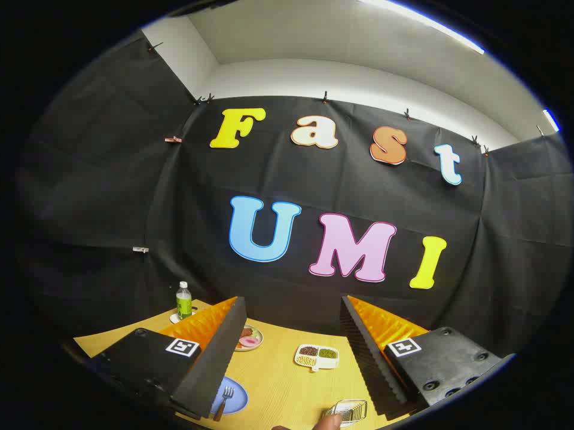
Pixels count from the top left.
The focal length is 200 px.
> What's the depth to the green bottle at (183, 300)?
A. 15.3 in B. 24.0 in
B
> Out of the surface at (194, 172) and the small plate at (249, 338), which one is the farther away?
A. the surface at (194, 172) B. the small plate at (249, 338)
A
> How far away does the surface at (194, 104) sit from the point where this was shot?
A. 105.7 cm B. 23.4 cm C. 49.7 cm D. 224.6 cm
A
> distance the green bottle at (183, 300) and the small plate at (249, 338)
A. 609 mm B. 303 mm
B
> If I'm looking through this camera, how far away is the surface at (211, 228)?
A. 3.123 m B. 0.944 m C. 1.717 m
B
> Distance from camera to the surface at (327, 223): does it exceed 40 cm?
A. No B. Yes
B
